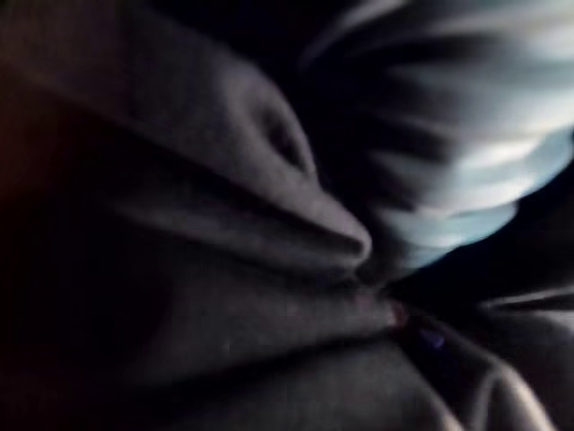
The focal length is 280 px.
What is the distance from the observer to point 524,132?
0.162 feet

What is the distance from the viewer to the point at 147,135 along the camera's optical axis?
0.150 feet

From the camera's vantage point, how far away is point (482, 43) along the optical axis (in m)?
0.042

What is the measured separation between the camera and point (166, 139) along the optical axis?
47 mm

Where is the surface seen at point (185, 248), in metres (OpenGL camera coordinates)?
(-0.020, -0.003, -0.052)

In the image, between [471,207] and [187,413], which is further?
[471,207]

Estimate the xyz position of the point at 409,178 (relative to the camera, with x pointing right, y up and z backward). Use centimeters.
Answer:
(2.5, 1.2, -6.1)

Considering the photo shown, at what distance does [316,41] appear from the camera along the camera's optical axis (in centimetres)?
4.9

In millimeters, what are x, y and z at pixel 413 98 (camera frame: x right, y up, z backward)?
(21, 24, -50)

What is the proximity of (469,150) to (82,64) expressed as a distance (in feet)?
0.221

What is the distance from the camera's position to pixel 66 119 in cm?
4.3

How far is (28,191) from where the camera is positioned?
1.64 inches

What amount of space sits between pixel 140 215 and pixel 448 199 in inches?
2.52

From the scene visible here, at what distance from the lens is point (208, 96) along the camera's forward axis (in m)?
0.050

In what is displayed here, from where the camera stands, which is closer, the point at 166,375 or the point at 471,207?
the point at 166,375

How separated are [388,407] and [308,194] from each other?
0.044 m

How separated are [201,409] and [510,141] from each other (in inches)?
2.75

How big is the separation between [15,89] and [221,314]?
1.81 inches

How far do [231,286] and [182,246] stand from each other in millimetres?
12

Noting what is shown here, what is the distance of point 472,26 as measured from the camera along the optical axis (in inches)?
1.60
